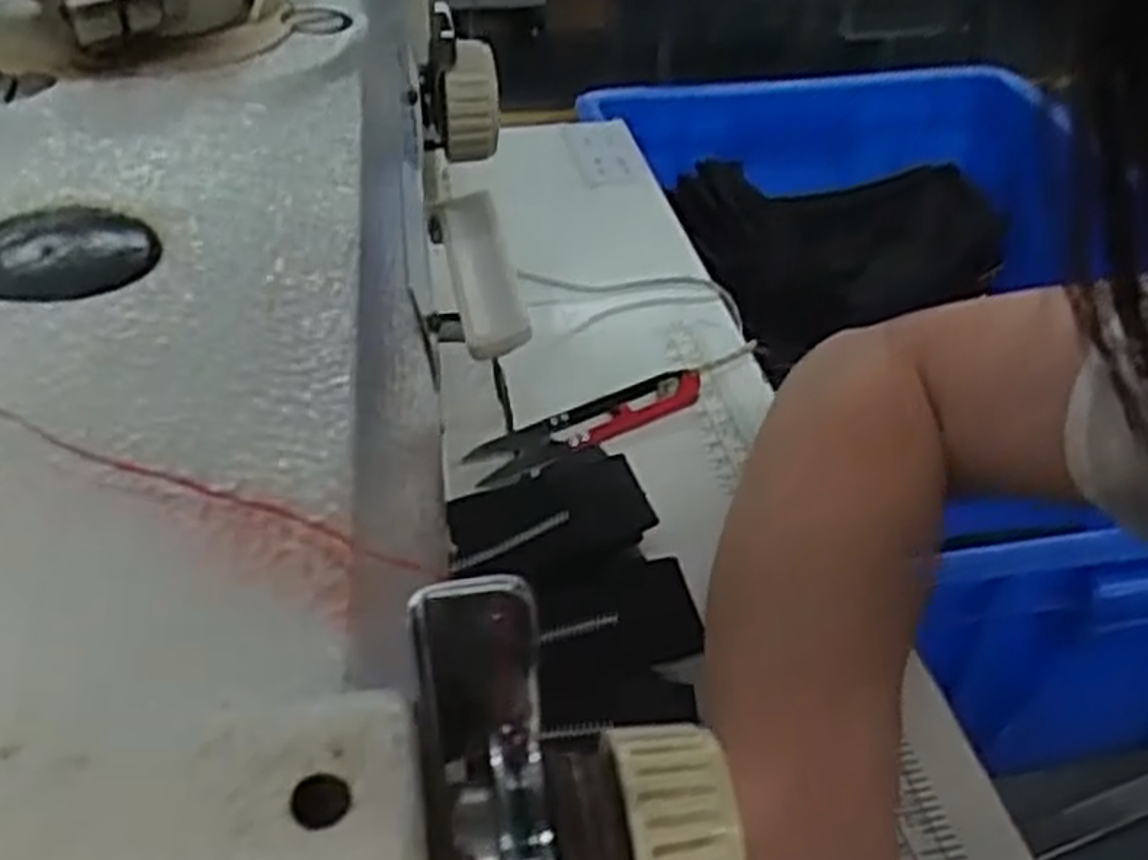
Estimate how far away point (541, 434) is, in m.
0.43
